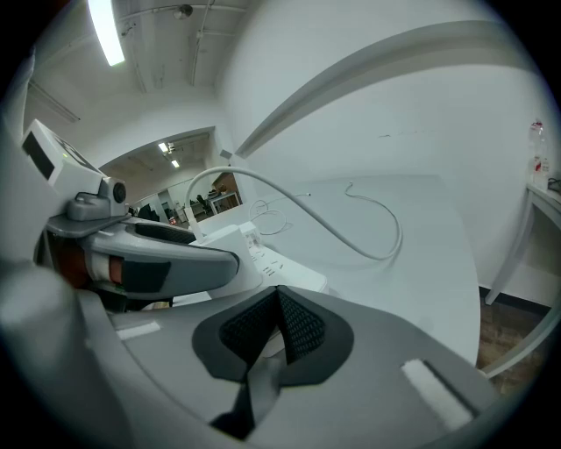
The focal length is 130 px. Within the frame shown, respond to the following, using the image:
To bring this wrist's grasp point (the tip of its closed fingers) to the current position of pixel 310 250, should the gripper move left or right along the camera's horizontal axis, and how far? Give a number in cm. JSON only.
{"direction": "right", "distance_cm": 6.1}

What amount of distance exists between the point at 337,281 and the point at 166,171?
7.116m

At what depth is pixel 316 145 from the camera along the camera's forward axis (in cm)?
108.8

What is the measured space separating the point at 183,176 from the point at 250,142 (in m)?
4.981

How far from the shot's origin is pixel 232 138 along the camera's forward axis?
2147 mm

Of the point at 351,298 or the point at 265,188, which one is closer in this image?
the point at 351,298

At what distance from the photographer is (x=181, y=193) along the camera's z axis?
5.109 m

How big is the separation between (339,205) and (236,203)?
4510 millimetres

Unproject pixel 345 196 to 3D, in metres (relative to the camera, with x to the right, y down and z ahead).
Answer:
(0.242, -0.096, 0.457)

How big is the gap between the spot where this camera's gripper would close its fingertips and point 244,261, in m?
0.037

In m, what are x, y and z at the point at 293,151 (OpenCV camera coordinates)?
(0.137, -0.794, 1.358)

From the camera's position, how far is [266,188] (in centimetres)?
223.2

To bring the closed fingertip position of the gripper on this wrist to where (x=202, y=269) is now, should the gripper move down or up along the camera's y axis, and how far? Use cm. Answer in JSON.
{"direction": "up", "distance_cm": 2.1}

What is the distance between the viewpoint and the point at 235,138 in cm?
204.8

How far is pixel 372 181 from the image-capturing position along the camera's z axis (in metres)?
0.589

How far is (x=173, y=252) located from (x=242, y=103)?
222.1cm

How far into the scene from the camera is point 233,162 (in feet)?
8.271

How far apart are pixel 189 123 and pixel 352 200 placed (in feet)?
10.057

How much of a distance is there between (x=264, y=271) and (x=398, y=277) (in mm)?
166

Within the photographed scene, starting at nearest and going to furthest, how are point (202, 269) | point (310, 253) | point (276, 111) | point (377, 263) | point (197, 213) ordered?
1. point (202, 269)
2. point (377, 263)
3. point (310, 253)
4. point (276, 111)
5. point (197, 213)

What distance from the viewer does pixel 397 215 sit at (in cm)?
23.9

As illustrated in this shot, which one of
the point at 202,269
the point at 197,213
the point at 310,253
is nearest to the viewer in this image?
the point at 202,269

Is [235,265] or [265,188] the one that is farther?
[265,188]

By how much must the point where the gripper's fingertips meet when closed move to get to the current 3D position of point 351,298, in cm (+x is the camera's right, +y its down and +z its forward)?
(8.6, 3.1, 1.8)

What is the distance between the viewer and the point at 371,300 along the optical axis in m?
0.112

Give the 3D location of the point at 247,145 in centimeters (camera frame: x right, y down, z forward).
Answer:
(-57.6, -134.5, 206.0)

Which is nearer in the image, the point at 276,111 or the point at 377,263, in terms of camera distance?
the point at 377,263
